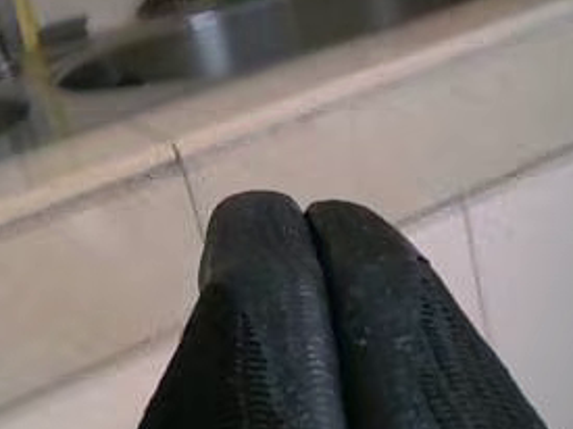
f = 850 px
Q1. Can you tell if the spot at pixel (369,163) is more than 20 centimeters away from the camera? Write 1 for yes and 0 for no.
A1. 1

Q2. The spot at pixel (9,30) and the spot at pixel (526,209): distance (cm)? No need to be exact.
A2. About 48 centimeters.

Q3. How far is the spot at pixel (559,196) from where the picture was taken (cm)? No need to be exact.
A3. About 47 centimeters.

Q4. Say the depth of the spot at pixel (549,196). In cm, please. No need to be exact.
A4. About 47 centimeters.

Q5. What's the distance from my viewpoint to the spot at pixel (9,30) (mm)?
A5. About 720 millimeters.

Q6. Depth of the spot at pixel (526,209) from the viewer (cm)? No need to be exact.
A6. About 46 centimeters.

